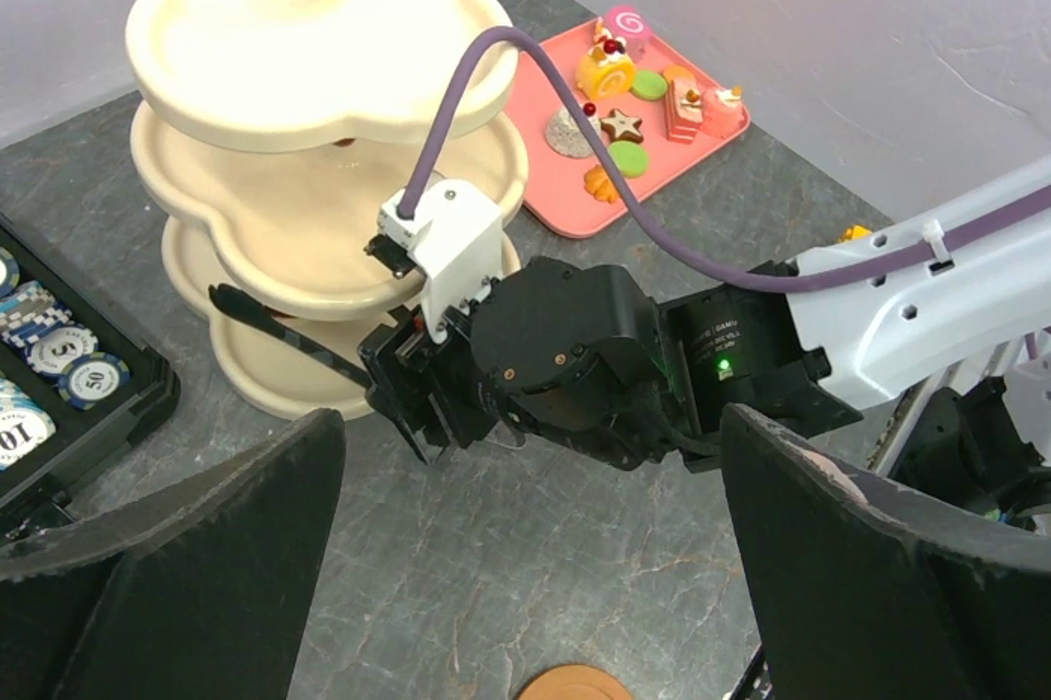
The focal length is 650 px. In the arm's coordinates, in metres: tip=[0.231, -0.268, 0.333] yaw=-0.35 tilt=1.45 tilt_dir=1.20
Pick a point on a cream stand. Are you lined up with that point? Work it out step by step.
Cream stand: pixel (285, 66)
Going straight down, the gripper lands at: (451, 634)
Offset right in the image: about -0.106 m
Offset up in the image: about 0.211 m
Image right, in the arm's axes = (cos(yaw), sin(yaw)) = (cos(-0.35), sin(-0.35)) = (0.939, -0.343)
Image up, in the arm's axes = (-sin(yaw), cos(yaw)) = (0.343, 0.939)
Move = offset right * image right + offset up * image up = -0.106 * (0.939, -0.343) + 0.211 * (0.343, 0.939) = (-0.027, 0.234) m
New position = tip + move = (0.231, -0.268) + (-0.027, 0.234) = (0.204, -0.034) m
Distance to move = sqrt((-0.027)^2 + 0.234^2) = 0.236 m
Lined up (within 0.02 m)? 0.236 >= 0.02, so no
